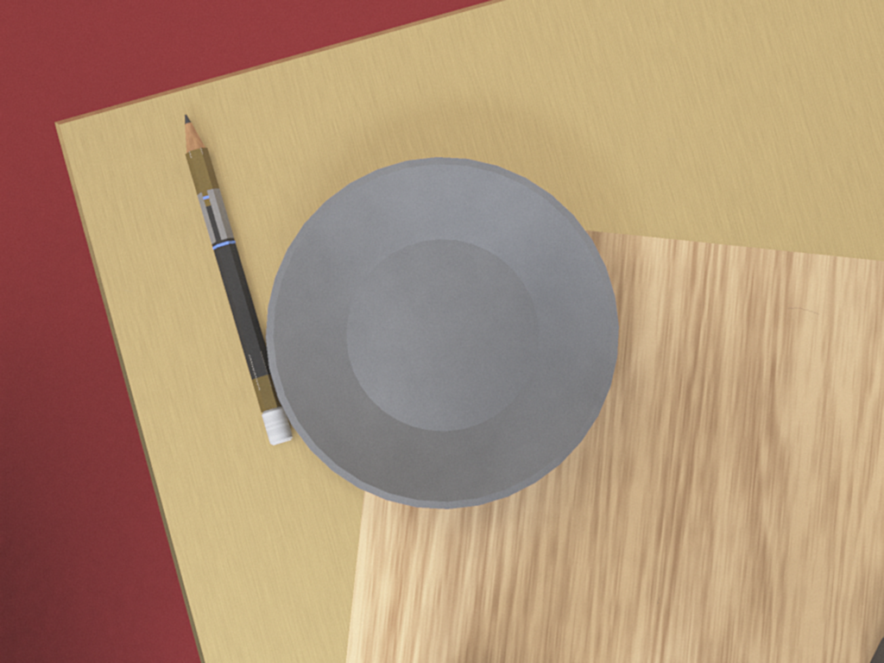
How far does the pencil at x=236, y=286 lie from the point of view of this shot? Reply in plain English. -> From where the picture was taken, the pencil at x=236, y=286 is about 31.8 inches away.
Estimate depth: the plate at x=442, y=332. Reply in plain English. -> The depth at the plate at x=442, y=332 is 31.9 inches.
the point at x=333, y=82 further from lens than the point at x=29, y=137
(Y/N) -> N.
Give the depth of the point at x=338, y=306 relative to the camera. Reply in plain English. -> The point at x=338, y=306 has a depth from the camera of 31.8 inches.
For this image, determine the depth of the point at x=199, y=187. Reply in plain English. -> From where the picture was taken, the point at x=199, y=187 is about 31.9 inches away.
